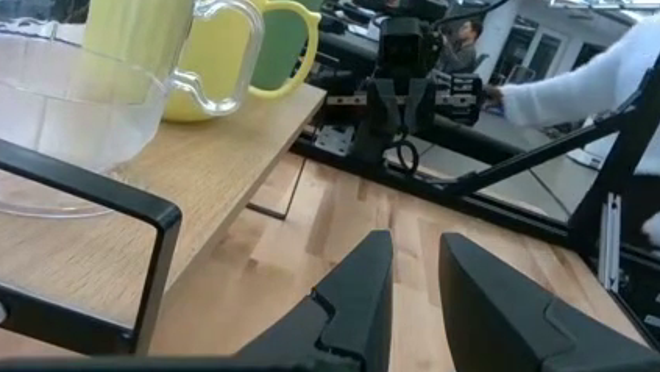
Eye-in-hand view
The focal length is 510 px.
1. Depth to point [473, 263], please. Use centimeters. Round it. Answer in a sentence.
From the viewpoint of this photo, point [473, 263] is 9 centimeters away.
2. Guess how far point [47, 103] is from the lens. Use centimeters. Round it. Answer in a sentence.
The depth of point [47, 103] is 17 centimeters.
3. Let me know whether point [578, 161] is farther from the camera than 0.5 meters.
Yep.
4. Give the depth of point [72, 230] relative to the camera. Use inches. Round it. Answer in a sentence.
Seen from the camera, point [72, 230] lies at a depth of 6 inches.
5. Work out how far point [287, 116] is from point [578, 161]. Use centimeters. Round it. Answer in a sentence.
Point [287, 116] and point [578, 161] sit about 64 centimeters from each other.
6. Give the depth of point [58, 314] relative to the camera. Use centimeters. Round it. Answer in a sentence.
The estimated depth of point [58, 314] from the camera is 13 centimeters.
